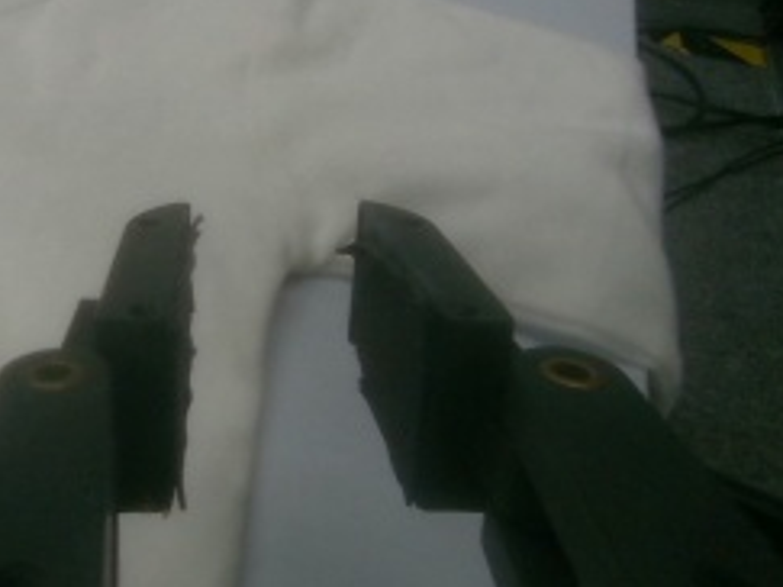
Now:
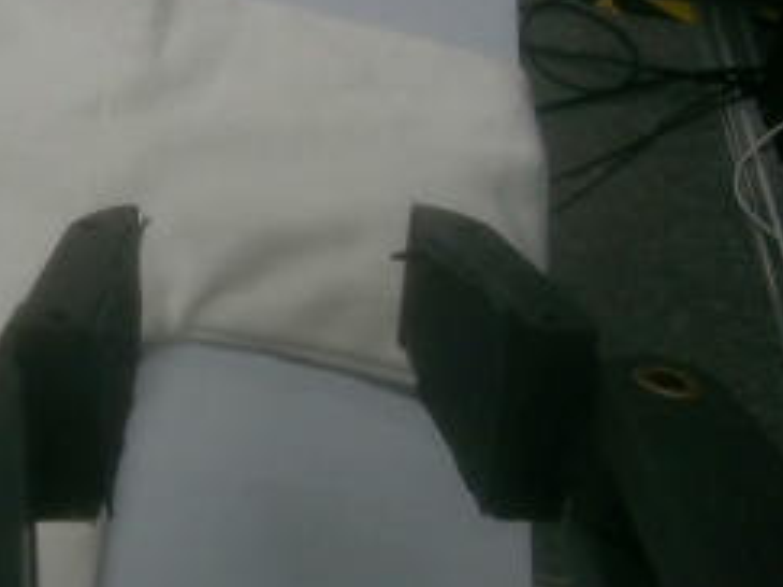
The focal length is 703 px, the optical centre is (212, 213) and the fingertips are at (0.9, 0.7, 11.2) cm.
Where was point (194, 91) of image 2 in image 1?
[333, 59]
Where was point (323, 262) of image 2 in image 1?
[456, 214]
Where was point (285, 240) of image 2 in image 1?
[420, 192]
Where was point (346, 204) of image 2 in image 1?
[475, 167]
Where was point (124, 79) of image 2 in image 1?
[268, 44]
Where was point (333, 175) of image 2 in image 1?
[463, 142]
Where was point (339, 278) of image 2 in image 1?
[473, 228]
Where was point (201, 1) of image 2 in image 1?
out of view
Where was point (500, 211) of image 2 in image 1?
[622, 183]
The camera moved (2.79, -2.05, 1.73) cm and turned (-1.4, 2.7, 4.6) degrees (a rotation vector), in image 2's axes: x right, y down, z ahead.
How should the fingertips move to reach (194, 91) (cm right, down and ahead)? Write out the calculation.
In image 1: (333, 59)
Lens distortion: small
Corrected for the turn = (333, 59) rotated by (1.4, -2.7, -4.6) degrees = (286, 34)
Parallax in x = 286 - 194 = 92 px
Pixels from centre = 286 - 212 = 74 px
Depth = (focal length * move right - pixels from centre * move ahead) / parallax = (703 * 2.79 - 74 * 1.73) / 92 = (1961.37 - 128.02) / 92 = 1833.35 / 92 = 19.9 cm
Right of the camera = (x - centre x) * depth / focal length = (194 - 212) * 19.9 / 703 = -0.5 cm
Down from the camera = (y - centre y) * depth / focal length = (91 - 213) * 19.9 / 703 = -3.5 cm
From the fingertips = (right, down, depth) - fingertips = (-0.5, -3.5, 19.9) - (0.9, 0.7, 11.2) = (-1.4, -4.2, 8.7) cm
Between the fingers? no
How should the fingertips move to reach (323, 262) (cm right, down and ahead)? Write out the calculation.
In image 1: (456, 214)
Lens distortion: small
Corrected for the turn = (456, 214) rotated by (1.4, -2.7, -4.6) degrees = (418, 179)
Parallax in x = 418 - 323 = 95 px
Pixels from centre = 418 - 212 = 206 px
Depth = (focal length * move right - pixels from centre * move ahead) / parallax = (703 * 2.79 - 206 * 1.73) / 95 = (1961.37 - 356.38) / 95 = 1604.99 / 95 = 16.9 cm
Right of the camera = (x - centre x) * depth / focal length = (323 - 212) * 16.9 / 703 = 2.7 cm
Down from the camera = (y - centre y) * depth / focal length = (262 - 213) * 16.9 / 703 = 1.2 cm
From the fingertips = (right, down, depth) - fingertips = (2.7, 1.2, 16.9) - (0.9, 0.7, 11.2) = (1.8, 0.5, 5.7) cm
Between the fingers? no
